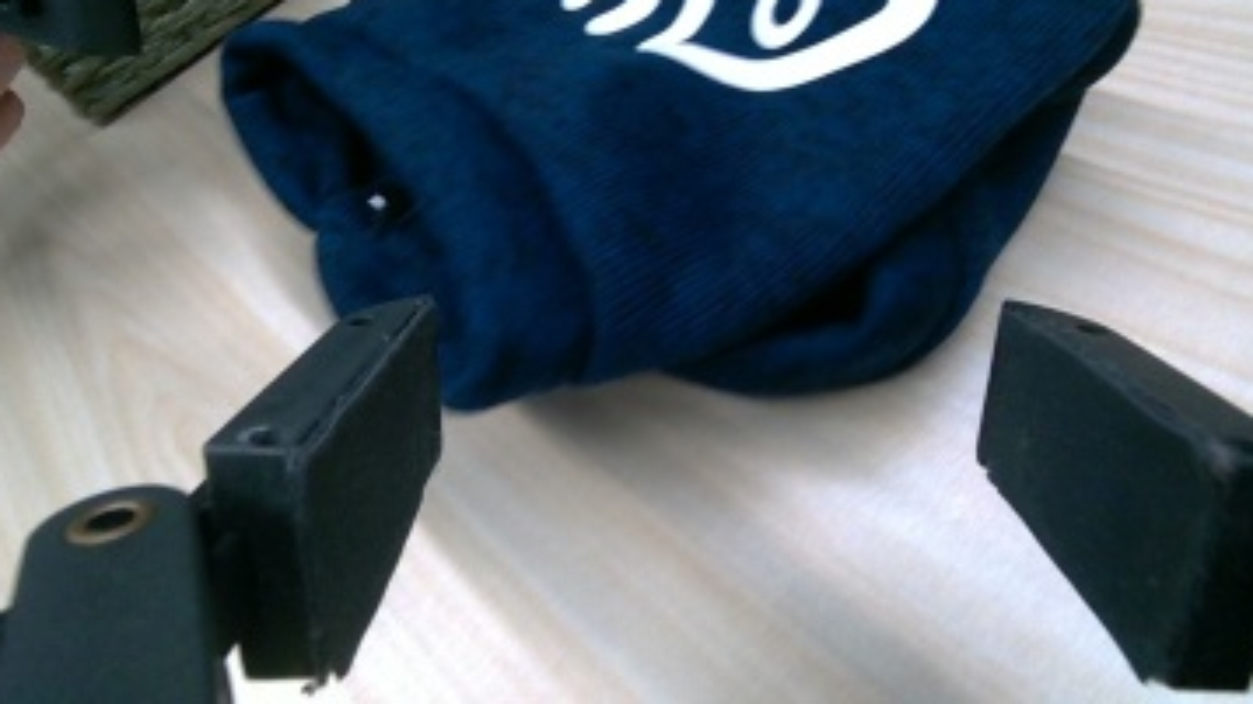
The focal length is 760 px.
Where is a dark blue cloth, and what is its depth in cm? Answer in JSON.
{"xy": [705, 204], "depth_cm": 15.8}
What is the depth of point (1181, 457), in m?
0.07
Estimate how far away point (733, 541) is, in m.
0.16
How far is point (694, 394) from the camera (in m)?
0.18
